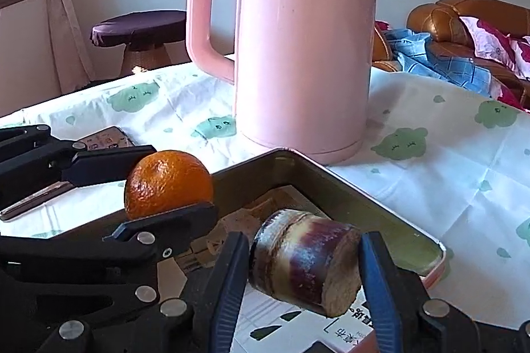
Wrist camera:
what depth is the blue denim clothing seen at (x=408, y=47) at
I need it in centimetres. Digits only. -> 127.4
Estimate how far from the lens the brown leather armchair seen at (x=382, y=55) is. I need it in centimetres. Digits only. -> 117.7
